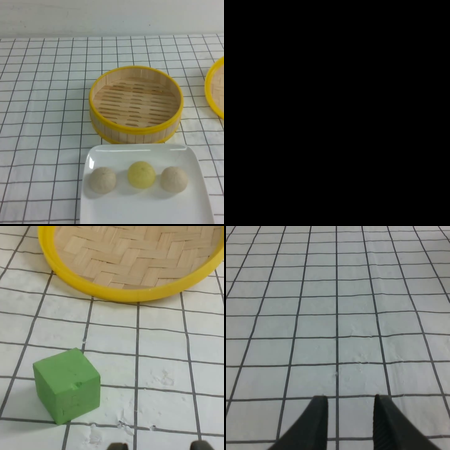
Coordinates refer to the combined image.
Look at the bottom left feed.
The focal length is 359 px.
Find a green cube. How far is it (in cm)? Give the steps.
Pixel: (67, 385)
Opposite edges: (54, 355), (83, 414)
Size in pixels = sqrt((83 - 54)^2 + (414 - 355)^2) = 66 px
Actual size ≈ 4.7 cm
Distance from the camera = focal length * actual size / size in pixels = 359 * 4.7 / 66 = 25.6 cm
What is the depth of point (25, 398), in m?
0.268
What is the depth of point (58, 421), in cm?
25.1
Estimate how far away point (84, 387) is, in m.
0.243
